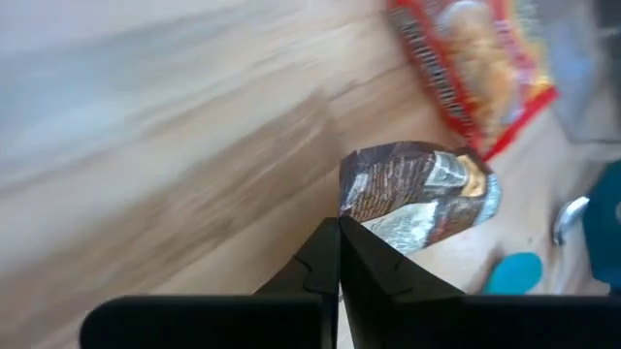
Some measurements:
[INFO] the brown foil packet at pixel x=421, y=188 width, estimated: 0.047 meters
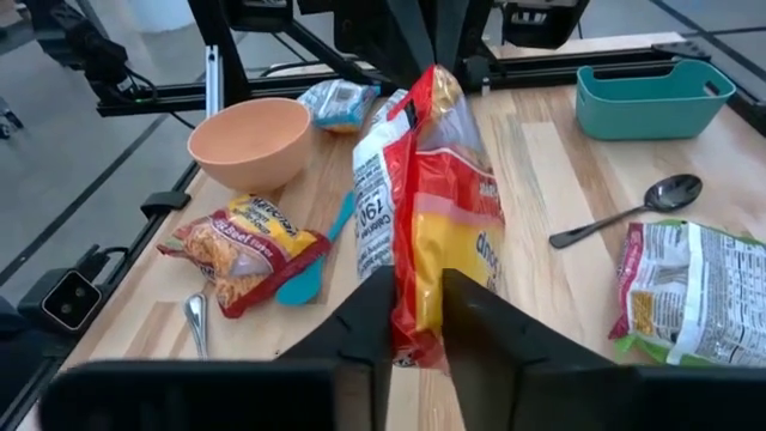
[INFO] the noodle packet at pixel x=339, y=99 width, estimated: 0.103 meters
